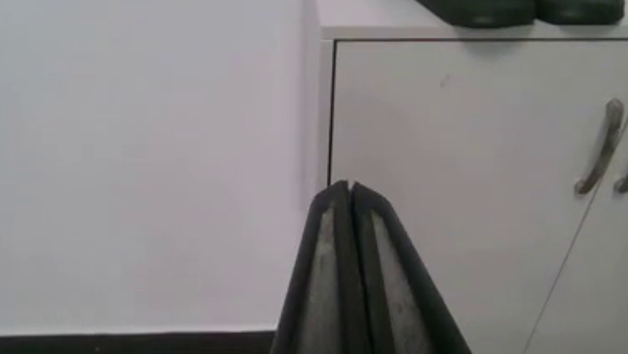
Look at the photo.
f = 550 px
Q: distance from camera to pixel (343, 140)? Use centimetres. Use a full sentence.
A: Pixel (343, 140) has a depth from the camera of 37.5 cm.
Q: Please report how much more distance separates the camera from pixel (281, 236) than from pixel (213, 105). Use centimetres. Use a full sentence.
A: The depth offset of pixel (281, 236) relative to pixel (213, 105) is 12.2 cm.
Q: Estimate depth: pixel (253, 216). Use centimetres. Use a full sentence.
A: The range from the camera to pixel (253, 216) is 72.2 cm.
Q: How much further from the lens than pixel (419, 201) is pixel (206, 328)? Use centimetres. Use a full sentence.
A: The depth gap between pixel (419, 201) and the farther pixel (206, 328) is 43.8 cm.
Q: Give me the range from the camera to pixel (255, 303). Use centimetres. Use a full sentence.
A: Pixel (255, 303) is at a depth of 82.6 cm.
